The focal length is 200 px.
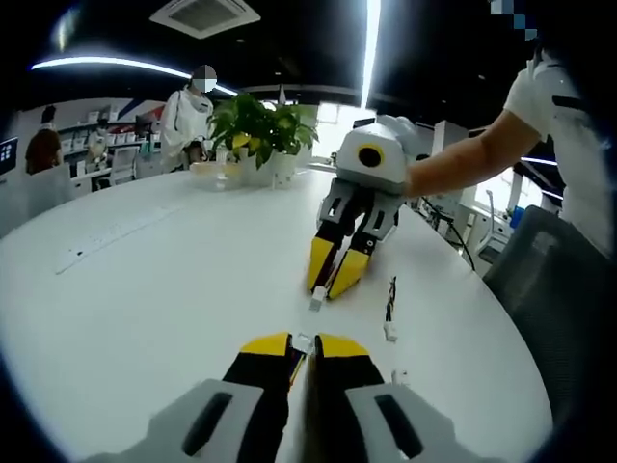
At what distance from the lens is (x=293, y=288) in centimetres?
19.0

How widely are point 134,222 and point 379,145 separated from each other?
15.79 inches

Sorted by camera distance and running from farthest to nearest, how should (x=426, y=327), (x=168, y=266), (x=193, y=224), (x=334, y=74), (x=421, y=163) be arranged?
(x=334, y=74) → (x=193, y=224) → (x=421, y=163) → (x=168, y=266) → (x=426, y=327)

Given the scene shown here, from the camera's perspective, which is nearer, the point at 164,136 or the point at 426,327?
the point at 426,327

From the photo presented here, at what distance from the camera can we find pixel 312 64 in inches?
124.55

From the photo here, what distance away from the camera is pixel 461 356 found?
11.4 centimetres

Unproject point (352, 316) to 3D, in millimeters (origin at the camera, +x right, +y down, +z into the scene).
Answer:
(40, 66, 163)

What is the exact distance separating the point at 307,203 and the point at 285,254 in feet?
0.925

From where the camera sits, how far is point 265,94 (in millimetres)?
4553

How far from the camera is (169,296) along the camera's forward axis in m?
0.146

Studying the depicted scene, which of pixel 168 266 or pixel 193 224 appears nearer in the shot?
pixel 168 266

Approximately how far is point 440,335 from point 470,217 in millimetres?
3934

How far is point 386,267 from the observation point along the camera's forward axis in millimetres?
250

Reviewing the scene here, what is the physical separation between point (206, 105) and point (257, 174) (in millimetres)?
1125

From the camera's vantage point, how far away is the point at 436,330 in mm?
147

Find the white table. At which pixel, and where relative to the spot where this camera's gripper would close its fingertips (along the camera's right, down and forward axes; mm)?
(145,289), offset (-149, -3, 19)

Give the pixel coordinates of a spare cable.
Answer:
[389,310]

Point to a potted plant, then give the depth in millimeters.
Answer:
(255, 124), 516 millimeters

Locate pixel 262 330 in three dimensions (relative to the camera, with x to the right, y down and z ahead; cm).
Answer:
(-3.2, 6.7, 13.7)

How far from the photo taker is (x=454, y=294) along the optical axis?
202mm
